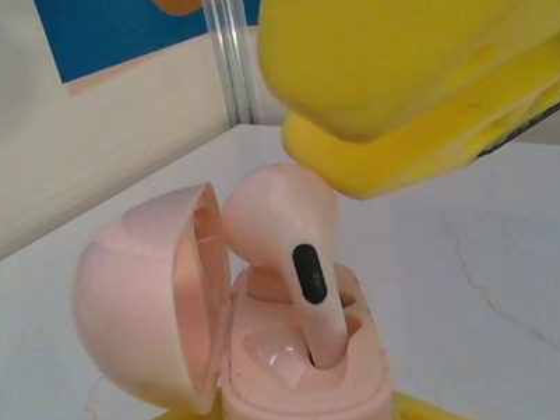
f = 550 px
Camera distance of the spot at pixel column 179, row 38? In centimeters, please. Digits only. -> 73.8
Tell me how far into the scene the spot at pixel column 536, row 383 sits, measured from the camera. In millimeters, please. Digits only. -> 293
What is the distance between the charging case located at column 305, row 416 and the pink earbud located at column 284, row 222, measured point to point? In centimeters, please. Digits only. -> 2.2
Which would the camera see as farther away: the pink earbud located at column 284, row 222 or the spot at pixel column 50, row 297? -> spot at pixel column 50, row 297
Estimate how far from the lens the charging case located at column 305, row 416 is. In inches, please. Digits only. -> 2.2
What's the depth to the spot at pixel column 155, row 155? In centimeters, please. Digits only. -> 71.9
